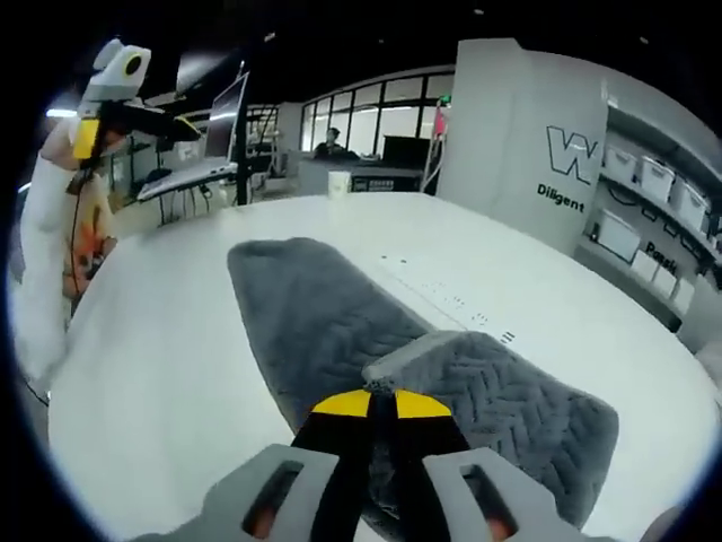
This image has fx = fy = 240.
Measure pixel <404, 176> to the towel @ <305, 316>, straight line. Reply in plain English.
99.9 inches or so.
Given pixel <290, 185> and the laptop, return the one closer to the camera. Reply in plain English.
The laptop, it seems.
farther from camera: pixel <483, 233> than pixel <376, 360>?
yep
